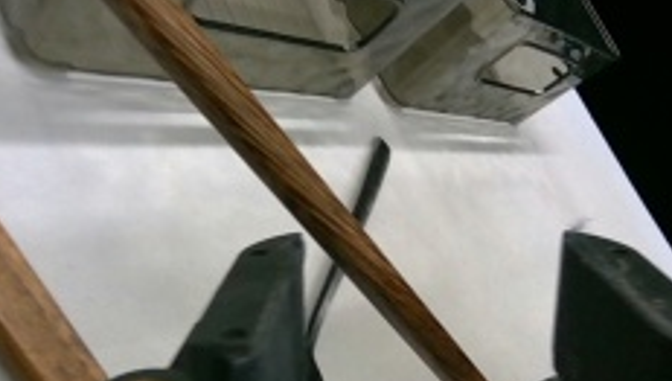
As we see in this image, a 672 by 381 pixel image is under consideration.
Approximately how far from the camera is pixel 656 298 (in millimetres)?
76

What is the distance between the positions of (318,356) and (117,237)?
0.235ft

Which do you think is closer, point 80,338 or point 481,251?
point 80,338

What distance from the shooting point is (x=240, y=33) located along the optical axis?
8.33 inches

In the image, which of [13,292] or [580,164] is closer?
[13,292]

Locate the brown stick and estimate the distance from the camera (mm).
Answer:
(272, 152), 79 mm

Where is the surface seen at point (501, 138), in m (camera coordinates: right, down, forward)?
(0.105, -0.033, 0.394)

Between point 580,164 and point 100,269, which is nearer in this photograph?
point 100,269

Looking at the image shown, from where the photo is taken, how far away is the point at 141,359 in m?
0.16

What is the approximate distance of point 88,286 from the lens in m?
0.17

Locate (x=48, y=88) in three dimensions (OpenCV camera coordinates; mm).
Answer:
(-82, -29, 190)

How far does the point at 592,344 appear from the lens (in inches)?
3.39

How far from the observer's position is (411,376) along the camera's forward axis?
224 mm

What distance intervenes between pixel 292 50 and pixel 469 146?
0.16 meters

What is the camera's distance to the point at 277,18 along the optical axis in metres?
0.29

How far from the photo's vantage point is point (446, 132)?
0.35m

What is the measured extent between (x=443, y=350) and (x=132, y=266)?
0.10 meters

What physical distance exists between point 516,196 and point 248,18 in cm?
18.6
